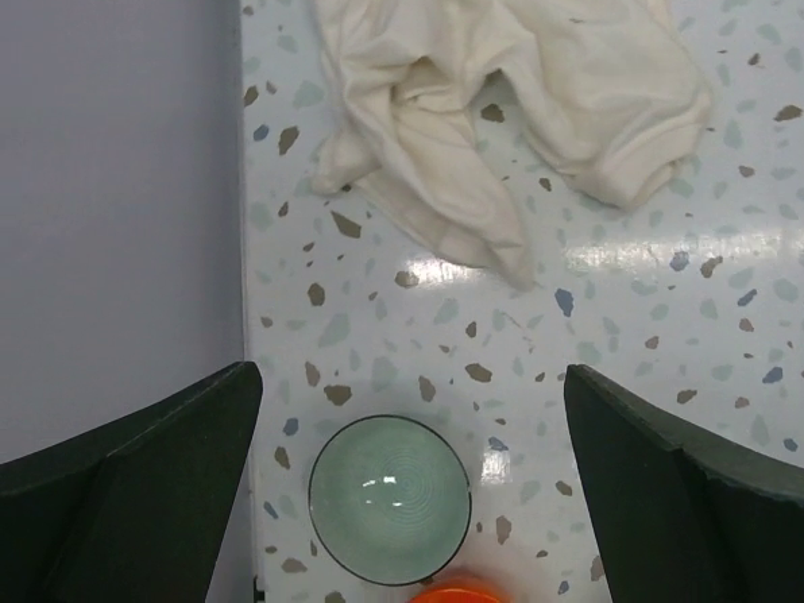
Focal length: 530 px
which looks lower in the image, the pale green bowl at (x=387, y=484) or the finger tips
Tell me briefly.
The pale green bowl at (x=387, y=484) is lower in the image.
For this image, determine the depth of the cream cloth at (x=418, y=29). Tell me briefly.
Looks like 35 cm.
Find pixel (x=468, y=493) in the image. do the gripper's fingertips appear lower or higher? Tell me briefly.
The gripper's fingertips are higher in the image.
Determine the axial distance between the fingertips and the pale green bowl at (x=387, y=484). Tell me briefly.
Something like 7 cm.
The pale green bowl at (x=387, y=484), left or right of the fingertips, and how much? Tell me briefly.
Probably 3 cm to the left.
